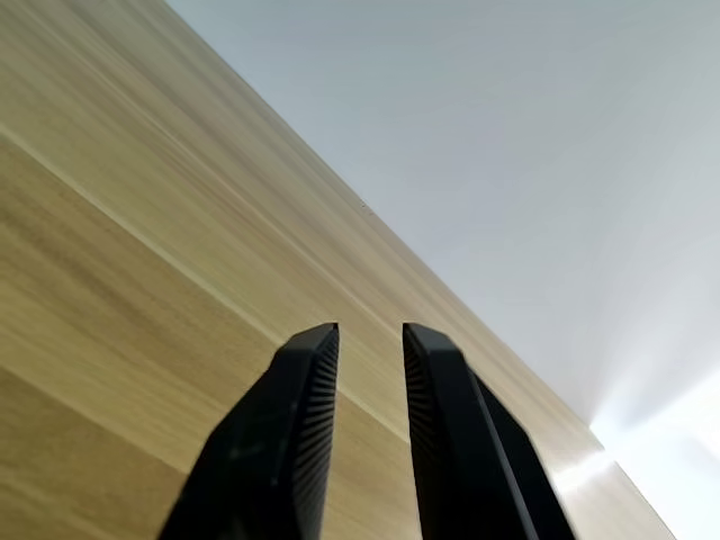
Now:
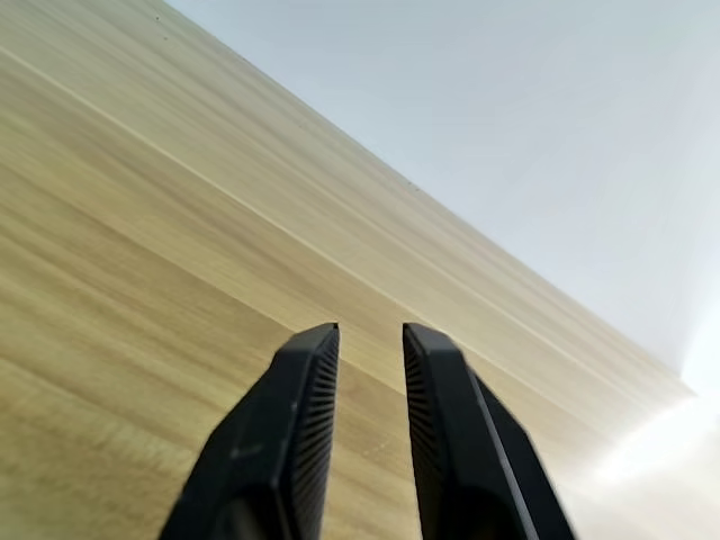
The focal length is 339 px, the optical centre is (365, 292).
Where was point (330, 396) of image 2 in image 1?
on the gripper
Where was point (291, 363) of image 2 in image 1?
on the gripper
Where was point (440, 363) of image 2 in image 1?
on the gripper
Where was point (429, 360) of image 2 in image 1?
on the gripper
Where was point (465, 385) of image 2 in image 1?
on the gripper
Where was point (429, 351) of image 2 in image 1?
on the gripper
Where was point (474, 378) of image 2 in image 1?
on the gripper
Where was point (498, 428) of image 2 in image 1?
on the gripper
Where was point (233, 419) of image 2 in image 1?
on the gripper
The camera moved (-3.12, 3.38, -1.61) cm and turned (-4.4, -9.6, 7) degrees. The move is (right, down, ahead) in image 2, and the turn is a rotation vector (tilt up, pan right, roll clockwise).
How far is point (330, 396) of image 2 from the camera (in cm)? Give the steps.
In image 1: it moves with the camera, so can't triangulate
Depth ≈ 7.9 cm
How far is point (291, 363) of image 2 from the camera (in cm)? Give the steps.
In image 1: it moves with the camera, so can't triangulate
Depth ≈ 7.2 cm
